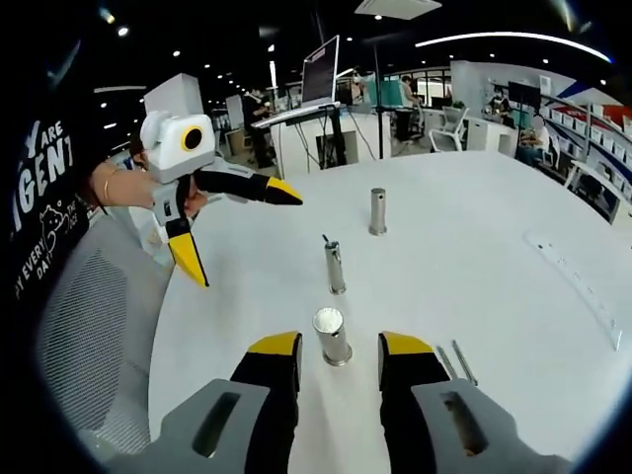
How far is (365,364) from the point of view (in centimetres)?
15.6

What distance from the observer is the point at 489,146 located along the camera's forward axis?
221.9 cm

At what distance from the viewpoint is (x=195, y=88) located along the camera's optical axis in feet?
8.33

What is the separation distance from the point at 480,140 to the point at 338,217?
3299 mm

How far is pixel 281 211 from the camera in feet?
1.26

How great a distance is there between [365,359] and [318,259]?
0.14 m

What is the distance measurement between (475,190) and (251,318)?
0.49 m

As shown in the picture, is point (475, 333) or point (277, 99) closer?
point (475, 333)

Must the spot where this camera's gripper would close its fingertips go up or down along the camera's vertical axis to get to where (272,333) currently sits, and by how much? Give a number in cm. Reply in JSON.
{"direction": "down", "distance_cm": 3.1}

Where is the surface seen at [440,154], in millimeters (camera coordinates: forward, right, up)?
(599, 381, 297)

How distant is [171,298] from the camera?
9.27 inches

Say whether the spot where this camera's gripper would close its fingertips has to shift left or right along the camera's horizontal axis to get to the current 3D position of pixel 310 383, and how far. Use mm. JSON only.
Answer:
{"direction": "left", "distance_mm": 20}

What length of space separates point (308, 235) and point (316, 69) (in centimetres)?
65.7

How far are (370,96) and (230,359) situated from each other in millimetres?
1960

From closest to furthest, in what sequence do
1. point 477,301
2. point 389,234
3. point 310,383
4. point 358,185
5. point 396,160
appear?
1. point 310,383
2. point 477,301
3. point 389,234
4. point 358,185
5. point 396,160

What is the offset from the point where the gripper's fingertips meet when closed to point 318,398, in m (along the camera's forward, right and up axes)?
(0.010, -0.013, -0.066)

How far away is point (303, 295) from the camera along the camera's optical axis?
0.23m

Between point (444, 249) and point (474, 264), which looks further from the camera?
point (444, 249)

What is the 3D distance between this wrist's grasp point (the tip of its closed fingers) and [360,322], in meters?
0.07

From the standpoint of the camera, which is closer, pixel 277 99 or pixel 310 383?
pixel 310 383

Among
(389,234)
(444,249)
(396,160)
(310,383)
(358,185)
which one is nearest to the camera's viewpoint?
(310,383)

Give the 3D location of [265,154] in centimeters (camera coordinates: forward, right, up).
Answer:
(323.6, -109.2, 147.8)

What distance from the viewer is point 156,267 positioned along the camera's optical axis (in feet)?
0.87

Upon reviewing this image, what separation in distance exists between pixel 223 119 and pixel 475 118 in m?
4.92

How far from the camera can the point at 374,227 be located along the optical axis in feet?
0.96

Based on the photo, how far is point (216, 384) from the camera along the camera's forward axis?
0.06 m

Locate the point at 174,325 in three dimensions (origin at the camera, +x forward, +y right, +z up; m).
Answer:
(0.199, -0.200, -0.108)
